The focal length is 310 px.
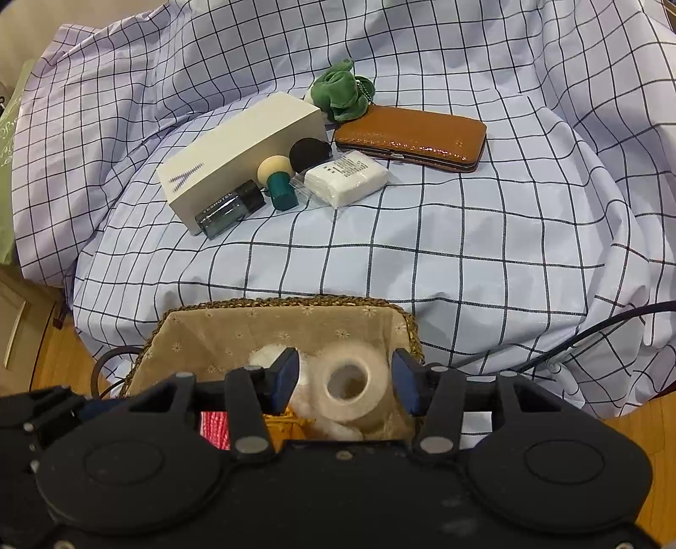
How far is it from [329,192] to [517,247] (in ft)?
0.515

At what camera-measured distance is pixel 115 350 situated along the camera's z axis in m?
0.216

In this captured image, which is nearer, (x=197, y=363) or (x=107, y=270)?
(x=197, y=363)

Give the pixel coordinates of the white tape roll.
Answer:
(350, 384)

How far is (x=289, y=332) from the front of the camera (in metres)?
0.242

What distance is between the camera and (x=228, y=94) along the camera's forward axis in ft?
1.496

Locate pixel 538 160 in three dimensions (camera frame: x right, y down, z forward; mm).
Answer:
(184, -114, 249)

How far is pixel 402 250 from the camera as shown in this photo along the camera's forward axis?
23.2cm

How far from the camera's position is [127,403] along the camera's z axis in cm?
6.4

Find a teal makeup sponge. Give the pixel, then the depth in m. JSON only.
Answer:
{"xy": [278, 181], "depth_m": 0.278}

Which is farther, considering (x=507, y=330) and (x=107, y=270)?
(x=107, y=270)

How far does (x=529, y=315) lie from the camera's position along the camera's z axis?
19.7 cm

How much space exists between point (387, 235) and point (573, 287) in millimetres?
152

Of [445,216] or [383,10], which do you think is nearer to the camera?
[445,216]

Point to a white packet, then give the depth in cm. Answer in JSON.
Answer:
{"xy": [347, 178], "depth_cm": 25.1}

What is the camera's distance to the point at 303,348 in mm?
246

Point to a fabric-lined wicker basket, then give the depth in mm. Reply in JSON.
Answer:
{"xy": [220, 330], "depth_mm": 260}

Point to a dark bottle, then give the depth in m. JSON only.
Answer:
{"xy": [230, 207], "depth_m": 0.281}

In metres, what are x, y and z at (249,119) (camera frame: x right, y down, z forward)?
(-0.108, -0.175, 0.306)

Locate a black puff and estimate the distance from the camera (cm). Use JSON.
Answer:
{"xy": [308, 152], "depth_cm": 27.6}

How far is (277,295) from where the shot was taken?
244 mm

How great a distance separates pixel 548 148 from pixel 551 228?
0.104 meters

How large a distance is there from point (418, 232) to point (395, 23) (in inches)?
13.33
